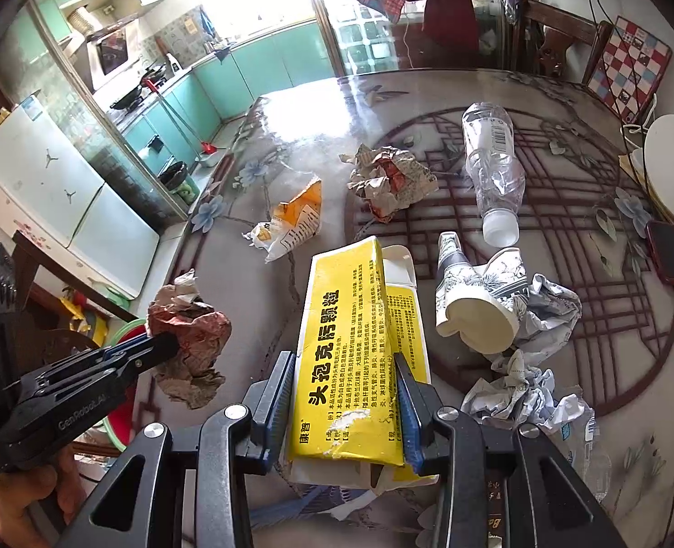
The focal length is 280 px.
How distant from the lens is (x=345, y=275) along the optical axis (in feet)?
0.430

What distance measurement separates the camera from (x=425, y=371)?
4.59 inches

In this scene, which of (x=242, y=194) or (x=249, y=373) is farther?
(x=242, y=194)

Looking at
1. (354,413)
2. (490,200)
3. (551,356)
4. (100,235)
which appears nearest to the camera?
(354,413)

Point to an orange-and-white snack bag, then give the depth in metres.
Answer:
(292, 221), 0.257 metres

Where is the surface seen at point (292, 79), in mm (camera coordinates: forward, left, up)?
(2076, 404, 1765)

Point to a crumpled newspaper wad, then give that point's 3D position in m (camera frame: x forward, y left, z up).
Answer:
[392,180], at (0.232, -0.048, 0.082)

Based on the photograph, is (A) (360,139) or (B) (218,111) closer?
(A) (360,139)

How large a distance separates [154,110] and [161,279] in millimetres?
1295

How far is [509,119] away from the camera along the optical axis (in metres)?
0.233

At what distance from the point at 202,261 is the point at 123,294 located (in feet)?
5.352

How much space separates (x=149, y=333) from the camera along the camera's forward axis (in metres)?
0.163

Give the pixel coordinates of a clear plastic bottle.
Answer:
(492, 171)

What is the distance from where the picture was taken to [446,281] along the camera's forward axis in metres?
0.160

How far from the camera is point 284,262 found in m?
0.273

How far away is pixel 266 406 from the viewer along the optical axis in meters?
0.080

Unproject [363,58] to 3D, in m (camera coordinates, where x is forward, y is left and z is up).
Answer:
(0.859, -0.102, 0.846)

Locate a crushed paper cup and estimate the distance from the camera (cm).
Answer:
[474,307], 13.5 cm

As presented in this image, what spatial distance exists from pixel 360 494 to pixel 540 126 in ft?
1.634

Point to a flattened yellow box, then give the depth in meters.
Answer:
(356, 344), 0.105 meters

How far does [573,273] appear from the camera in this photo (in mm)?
187

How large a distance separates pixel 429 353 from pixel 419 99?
402 mm
